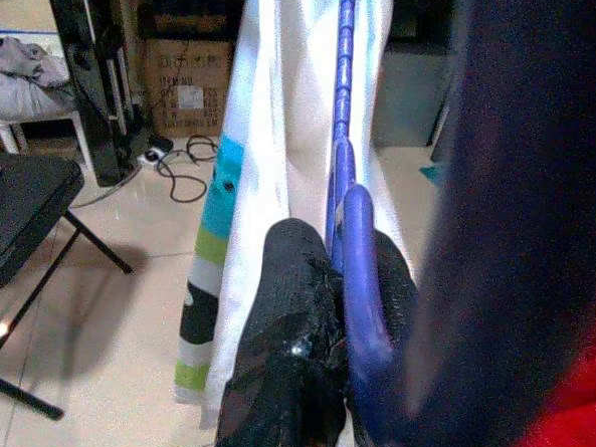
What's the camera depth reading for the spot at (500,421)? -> It's 5.3 centimetres away.
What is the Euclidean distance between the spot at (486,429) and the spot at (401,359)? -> It's about 1.5 centimetres.
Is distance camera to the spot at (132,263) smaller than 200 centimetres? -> Yes
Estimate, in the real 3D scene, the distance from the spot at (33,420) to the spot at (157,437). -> That's roughly 26.8 centimetres.
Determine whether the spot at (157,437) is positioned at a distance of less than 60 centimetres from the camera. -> No
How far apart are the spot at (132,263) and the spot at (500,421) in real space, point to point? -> Estimated: 124.8 centimetres.
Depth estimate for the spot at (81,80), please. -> Its depth is about 127.4 centimetres.
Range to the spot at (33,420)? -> It's about 86.8 centimetres away.
